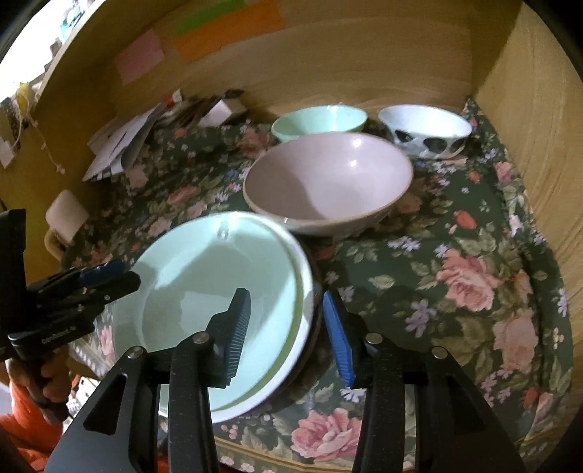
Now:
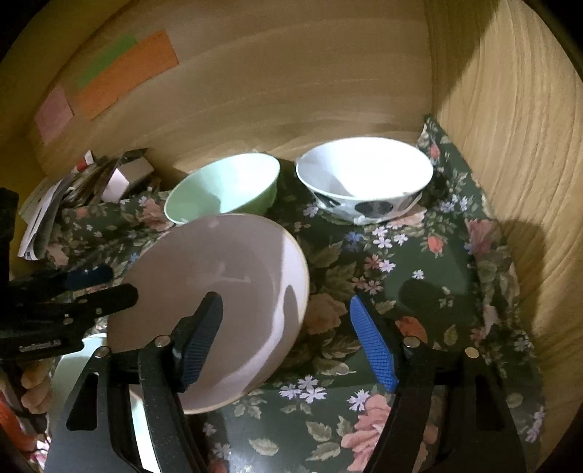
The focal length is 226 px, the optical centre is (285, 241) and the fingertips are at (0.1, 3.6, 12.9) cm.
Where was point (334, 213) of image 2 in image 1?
[407, 147]
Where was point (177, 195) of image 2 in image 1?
[279, 125]
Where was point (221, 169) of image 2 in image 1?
[317, 112]
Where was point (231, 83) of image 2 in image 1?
[327, 50]
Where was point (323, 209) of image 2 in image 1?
[399, 145]
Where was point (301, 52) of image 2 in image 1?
[382, 37]
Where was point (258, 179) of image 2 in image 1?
[349, 121]
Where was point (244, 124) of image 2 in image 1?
[333, 82]
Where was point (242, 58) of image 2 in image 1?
[338, 33]
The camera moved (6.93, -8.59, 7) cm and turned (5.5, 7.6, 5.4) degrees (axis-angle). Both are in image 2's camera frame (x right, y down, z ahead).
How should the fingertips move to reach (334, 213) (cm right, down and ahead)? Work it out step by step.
Same point in image 1: (407, 147)
Lens distortion: too large to triangulate
Depth by eye ≈ 21.3 cm
Right of the camera = (x − centre x) × depth / focal length = (334 − 285) × 21.3 / 226 = 4.6 cm
Down from the camera = (y − centre y) × depth / focal length = (213 − 241) × 21.3 / 226 = -2.6 cm
Offset = (right, down, depth) − fingertips = (4.6, -2.6, 21.3) − (0.1, 3.6, 12.9) = (4.5, -6.2, 8.4) cm
Between the fingers? no
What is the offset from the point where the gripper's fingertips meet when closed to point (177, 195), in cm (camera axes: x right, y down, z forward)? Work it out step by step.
Same point in image 1: (279, 125)
Lens distortion: too large to triangulate
Depth by eye ≈ 26.6 cm
Right of the camera ≈ -14.0 cm
Down from the camera ≈ -6.0 cm
Offset = (right, down, depth) − fingertips = (-14.0, -6.0, 26.6) − (0.1, 3.6, 12.9) = (-14.1, -9.6, 13.7) cm
Between the fingers? no
